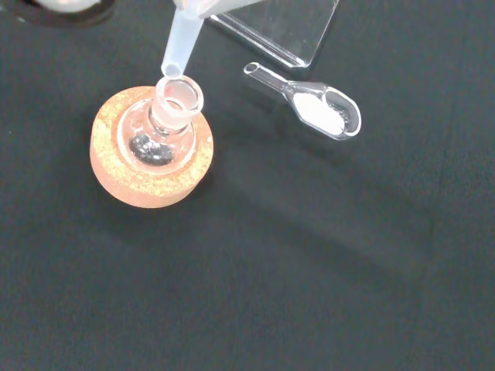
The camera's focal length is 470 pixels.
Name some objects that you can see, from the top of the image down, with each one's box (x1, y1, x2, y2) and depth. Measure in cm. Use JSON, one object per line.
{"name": "clear plastic tray", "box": [210, 0, 339, 68], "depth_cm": 41.7}
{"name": "glass scoop with powder", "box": [244, 63, 361, 141], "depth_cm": 39.0}
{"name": "glass flask", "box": [117, 76, 203, 175], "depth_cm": 28.2}
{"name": "black round object", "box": [129, 134, 173, 166], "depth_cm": 29.7}

